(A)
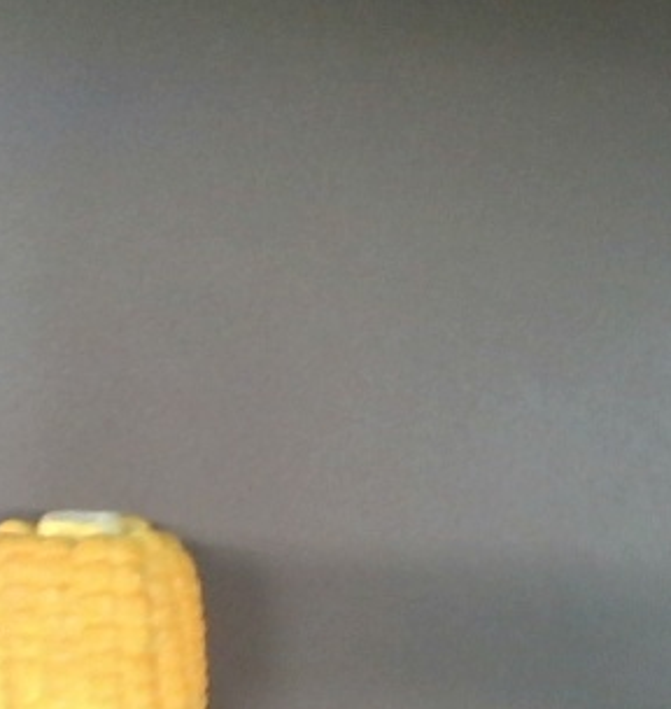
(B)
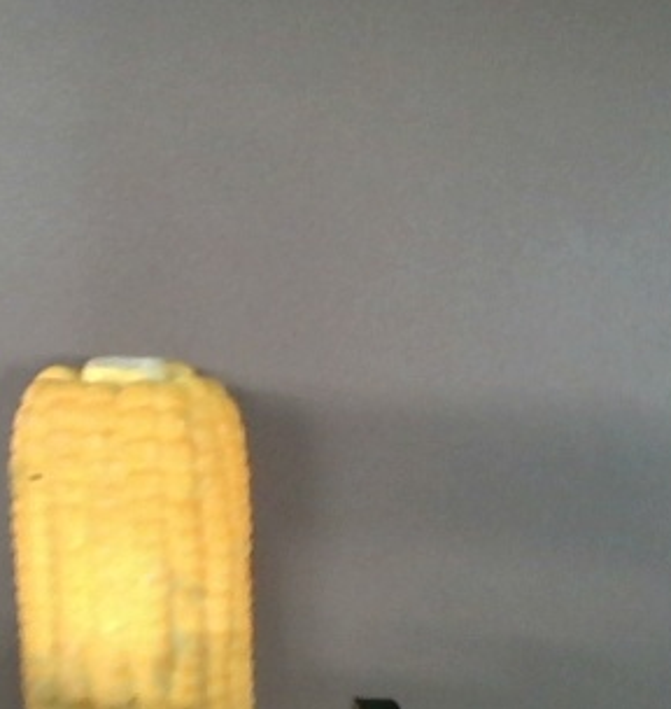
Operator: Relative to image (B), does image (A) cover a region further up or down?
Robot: up
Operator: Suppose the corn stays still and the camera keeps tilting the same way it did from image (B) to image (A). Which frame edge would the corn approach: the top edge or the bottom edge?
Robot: the bottom edge
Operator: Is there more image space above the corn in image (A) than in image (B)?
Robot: yes
